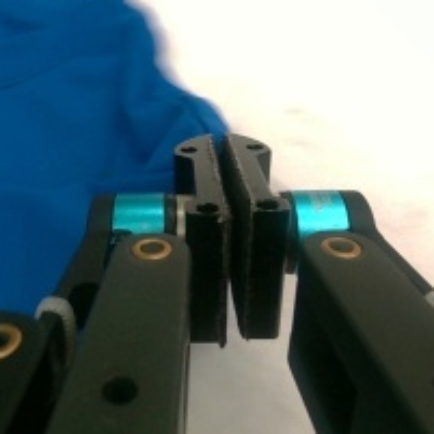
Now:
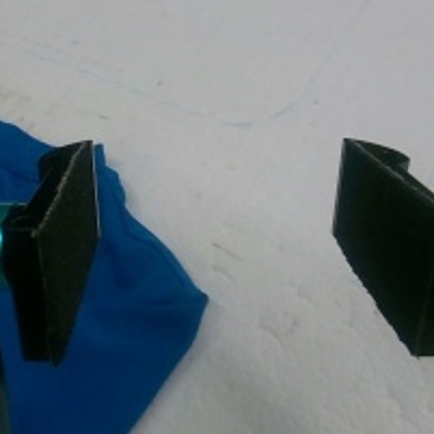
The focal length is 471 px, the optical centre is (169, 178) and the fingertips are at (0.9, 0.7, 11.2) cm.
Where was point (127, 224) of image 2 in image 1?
[155, 87]
